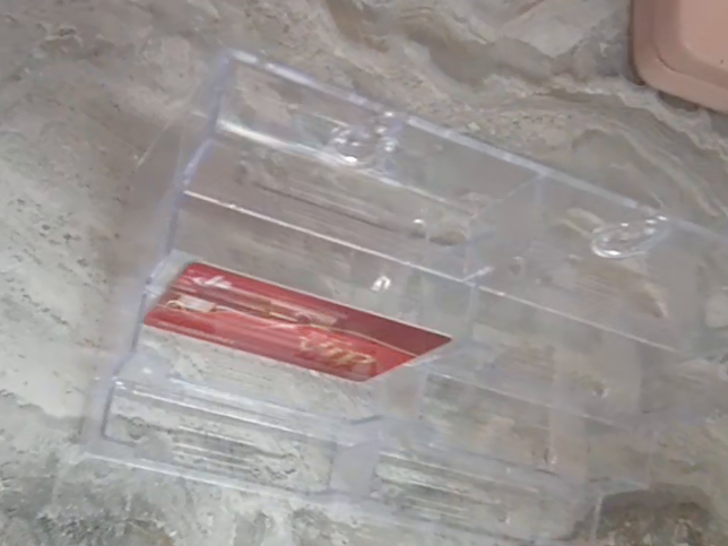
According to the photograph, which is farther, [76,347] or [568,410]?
[568,410]

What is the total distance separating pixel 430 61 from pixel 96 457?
211mm

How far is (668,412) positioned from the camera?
38.6 centimetres

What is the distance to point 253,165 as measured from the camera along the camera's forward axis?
0.299 meters

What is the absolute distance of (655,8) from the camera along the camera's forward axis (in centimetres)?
38.7

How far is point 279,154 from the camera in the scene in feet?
1.000

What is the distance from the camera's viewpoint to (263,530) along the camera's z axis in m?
0.278

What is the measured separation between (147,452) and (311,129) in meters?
0.137

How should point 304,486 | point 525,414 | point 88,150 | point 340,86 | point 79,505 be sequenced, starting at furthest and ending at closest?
1. point 525,414
2. point 340,86
3. point 304,486
4. point 88,150
5. point 79,505

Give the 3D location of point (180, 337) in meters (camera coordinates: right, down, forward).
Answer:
(-0.069, 0.023, 0.272)

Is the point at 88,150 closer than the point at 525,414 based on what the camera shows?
Yes

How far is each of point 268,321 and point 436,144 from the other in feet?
0.413

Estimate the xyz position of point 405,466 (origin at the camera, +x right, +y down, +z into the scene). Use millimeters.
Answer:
(13, 73, 313)

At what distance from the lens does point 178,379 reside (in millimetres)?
270

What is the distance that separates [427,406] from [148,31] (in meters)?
0.179

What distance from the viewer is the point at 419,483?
0.315m

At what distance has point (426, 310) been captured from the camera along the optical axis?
32.9cm
